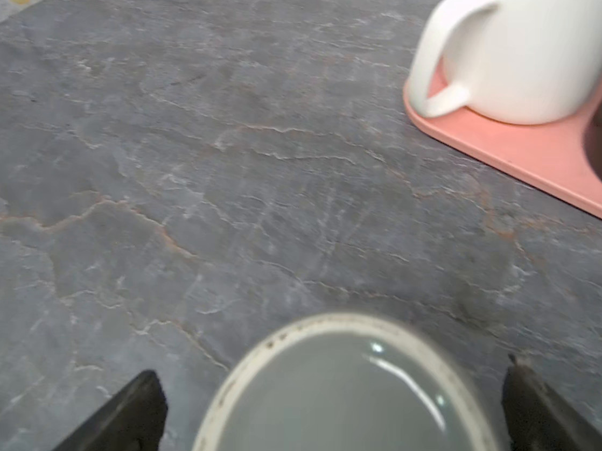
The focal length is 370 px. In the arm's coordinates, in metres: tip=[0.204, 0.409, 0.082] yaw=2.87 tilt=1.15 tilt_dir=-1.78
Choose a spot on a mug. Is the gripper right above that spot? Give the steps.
Mug: pixel (339, 431)
Spot straight below the gripper: (328, 391)
Error right in the image ≈ 0.005 m
Error up in the image ≈ -0.011 m
Image right, in the arm's axes = (cos(yaw), sin(yaw)) = (cos(2.87), sin(2.87)) = (-0.963, 0.268)
Image up, in the arm's axes = (-sin(yaw), cos(yaw)) = (-0.268, -0.963)
Move = error right * image right + error up * image up = 0.005 * (-0.963, 0.268) + (-0.011) * (-0.268, -0.963) = (-0.002, 0.012) m
Goal = tip + move = (0.204, 0.409) + (-0.002, 0.012) = (0.202, 0.421) m
Length of the move = sqrt((-0.002)^2 + 0.012^2) = 0.012 m
Lined up (within 0.02 m)? 0.012 < 0.02, so yes
